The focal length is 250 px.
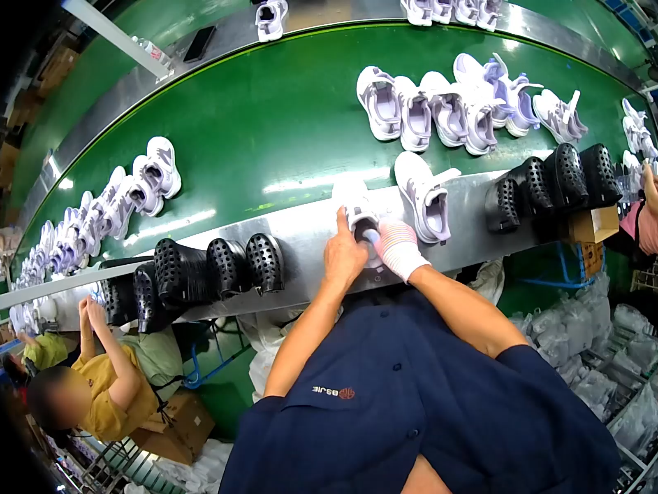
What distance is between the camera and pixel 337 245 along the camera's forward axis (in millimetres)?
476

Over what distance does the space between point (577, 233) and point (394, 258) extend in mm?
676

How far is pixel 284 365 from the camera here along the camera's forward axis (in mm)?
352

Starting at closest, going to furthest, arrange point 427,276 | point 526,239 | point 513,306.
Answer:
1. point 427,276
2. point 526,239
3. point 513,306

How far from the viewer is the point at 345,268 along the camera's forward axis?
448 mm

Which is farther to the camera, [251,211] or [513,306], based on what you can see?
[513,306]

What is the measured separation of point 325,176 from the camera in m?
0.62

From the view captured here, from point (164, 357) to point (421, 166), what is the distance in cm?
113.6

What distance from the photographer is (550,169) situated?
39.3cm

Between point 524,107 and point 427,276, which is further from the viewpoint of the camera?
point 524,107

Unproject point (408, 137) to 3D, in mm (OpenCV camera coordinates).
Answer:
(191, -275, 562)

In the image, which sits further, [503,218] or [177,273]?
[503,218]

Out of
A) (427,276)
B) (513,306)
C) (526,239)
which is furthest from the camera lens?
(513,306)

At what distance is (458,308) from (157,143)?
0.88m

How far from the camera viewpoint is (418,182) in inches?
20.32

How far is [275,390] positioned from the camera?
32.5 centimetres

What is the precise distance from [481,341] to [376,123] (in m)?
0.52

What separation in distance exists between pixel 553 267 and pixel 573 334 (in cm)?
48.2

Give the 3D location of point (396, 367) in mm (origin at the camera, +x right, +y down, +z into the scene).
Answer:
(78, 144, 270)

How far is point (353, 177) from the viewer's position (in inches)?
23.66

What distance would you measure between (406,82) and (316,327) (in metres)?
0.62

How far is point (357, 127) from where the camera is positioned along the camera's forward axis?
23.67 inches

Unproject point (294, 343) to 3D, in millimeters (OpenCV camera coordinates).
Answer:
(-57, 150, 374)
